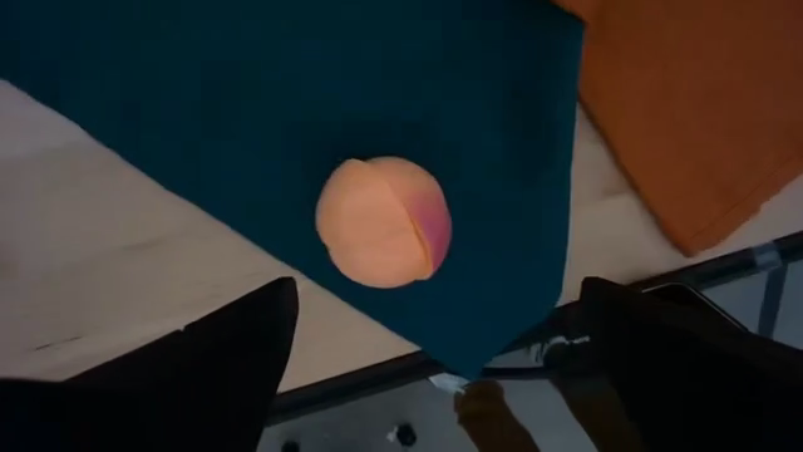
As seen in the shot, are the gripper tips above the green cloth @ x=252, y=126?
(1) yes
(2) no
2
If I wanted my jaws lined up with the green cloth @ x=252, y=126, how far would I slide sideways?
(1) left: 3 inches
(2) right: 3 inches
1
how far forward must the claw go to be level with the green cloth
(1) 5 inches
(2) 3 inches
2
